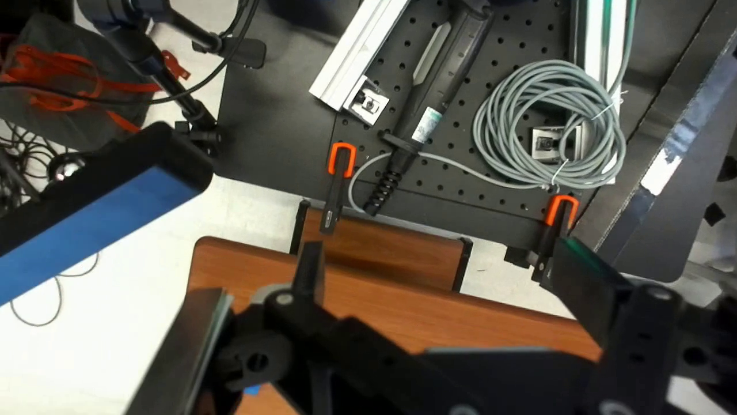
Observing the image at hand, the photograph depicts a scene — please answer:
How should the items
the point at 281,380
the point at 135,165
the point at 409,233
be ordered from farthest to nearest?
the point at 409,233 → the point at 135,165 → the point at 281,380

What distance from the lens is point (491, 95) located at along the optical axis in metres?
0.473

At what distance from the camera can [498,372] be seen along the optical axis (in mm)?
89

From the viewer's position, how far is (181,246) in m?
1.301

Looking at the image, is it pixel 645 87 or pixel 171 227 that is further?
pixel 171 227

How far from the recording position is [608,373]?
0.258ft

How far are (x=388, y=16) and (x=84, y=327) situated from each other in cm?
141.7

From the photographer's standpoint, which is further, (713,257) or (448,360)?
(713,257)

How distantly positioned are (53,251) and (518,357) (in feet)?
0.774

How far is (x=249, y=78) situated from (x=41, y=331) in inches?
53.41

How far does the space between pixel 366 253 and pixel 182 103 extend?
87.3 centimetres

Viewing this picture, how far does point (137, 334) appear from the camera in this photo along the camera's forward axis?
1347mm

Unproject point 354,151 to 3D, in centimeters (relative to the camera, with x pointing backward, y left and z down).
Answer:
(-49.5, 1.7, -6.6)

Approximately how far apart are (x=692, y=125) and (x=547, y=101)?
0.586 ft

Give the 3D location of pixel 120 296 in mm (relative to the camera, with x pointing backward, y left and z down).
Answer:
(-1329, 781, 278)

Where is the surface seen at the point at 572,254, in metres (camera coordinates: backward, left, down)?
(-0.146, -0.071, 0.016)

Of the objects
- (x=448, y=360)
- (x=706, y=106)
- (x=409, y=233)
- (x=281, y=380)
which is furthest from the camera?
(x=409, y=233)

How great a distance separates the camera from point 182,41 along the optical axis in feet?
3.978

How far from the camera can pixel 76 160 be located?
0.249m

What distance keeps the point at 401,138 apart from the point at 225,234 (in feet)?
3.163

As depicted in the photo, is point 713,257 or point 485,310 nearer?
point 485,310

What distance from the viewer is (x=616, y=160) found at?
0.433 metres

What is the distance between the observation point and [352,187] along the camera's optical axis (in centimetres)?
50.8
